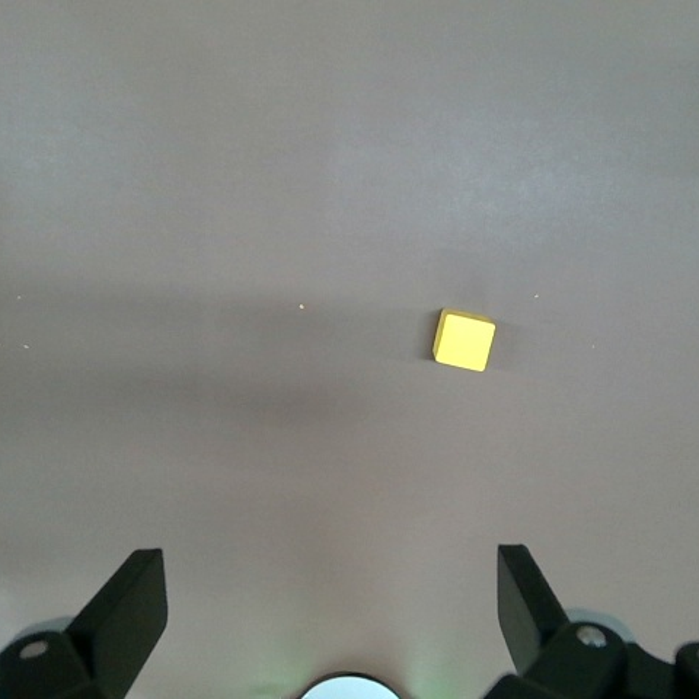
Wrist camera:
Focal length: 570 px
Question: Looking at the yellow block, how wide is it? Tell me briefly.
Answer: Measured across, the yellow block comes to 0.053 m.

